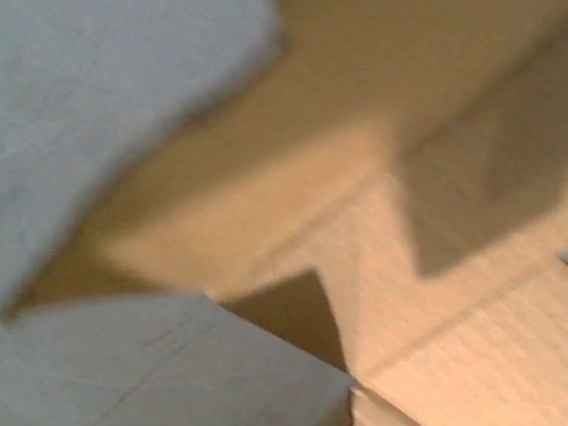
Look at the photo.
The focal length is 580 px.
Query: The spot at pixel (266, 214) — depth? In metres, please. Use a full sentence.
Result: The camera sees the spot at pixel (266, 214) at a depth of 0.21m.
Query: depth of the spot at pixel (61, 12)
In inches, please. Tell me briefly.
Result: The spot at pixel (61, 12) is at a depth of 7in.
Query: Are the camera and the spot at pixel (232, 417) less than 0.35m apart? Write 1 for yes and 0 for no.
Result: 1
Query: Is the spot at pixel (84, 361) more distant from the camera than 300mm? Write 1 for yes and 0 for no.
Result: 0
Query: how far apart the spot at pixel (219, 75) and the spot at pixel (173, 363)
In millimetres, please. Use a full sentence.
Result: The spot at pixel (219, 75) and the spot at pixel (173, 363) sit about 102mm from each other.
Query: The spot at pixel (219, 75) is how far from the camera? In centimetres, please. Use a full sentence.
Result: In this image, the depth of the spot at pixel (219, 75) is roughly 21cm.
